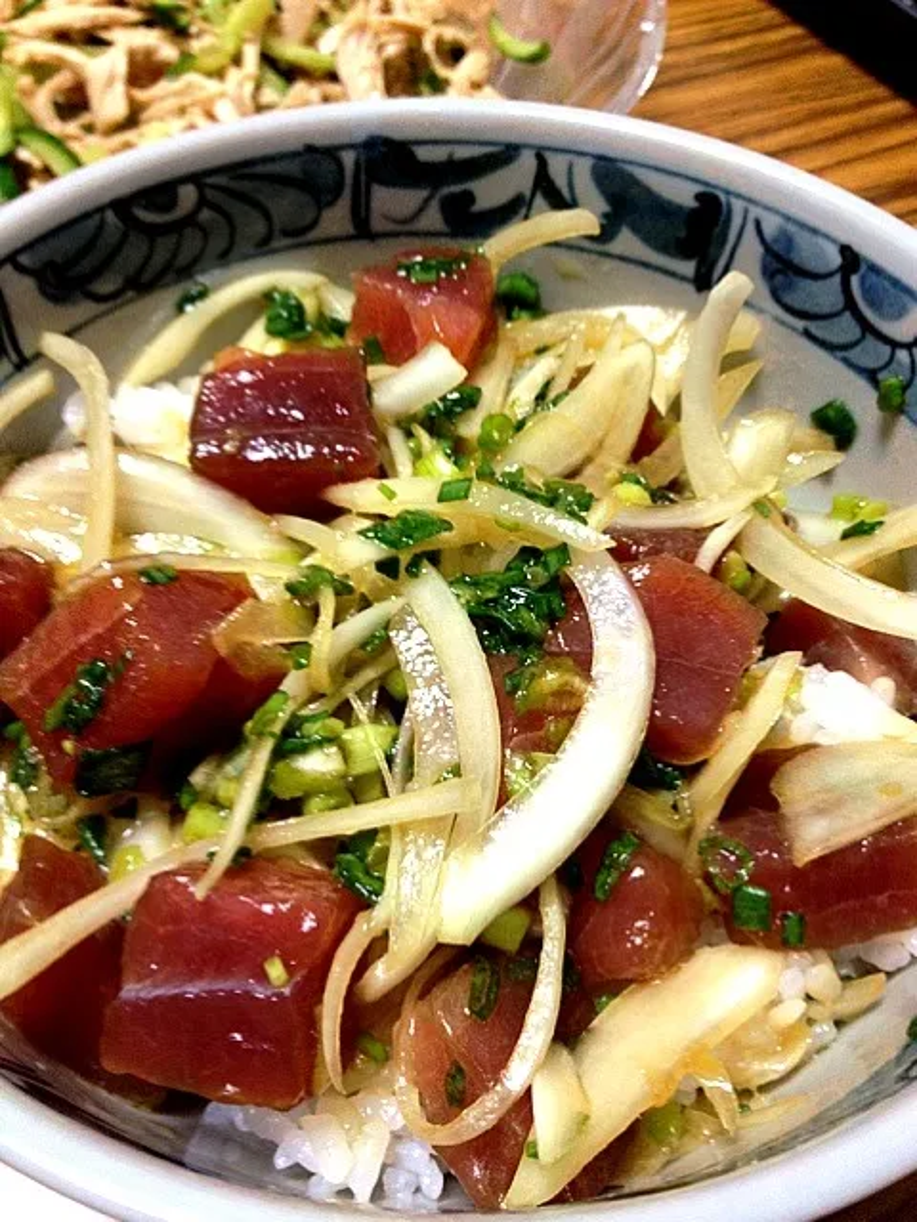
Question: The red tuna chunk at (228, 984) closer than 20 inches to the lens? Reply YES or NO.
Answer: YES.

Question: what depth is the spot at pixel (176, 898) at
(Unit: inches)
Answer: Approx. 8 inches.

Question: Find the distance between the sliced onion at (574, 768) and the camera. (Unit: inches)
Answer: Approx. 8 inches.

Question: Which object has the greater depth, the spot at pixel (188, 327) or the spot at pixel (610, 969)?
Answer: The spot at pixel (188, 327).

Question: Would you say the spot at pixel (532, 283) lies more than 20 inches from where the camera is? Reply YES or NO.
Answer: NO.

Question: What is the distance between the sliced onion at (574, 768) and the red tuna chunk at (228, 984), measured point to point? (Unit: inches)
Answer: Approx. 2 inches.

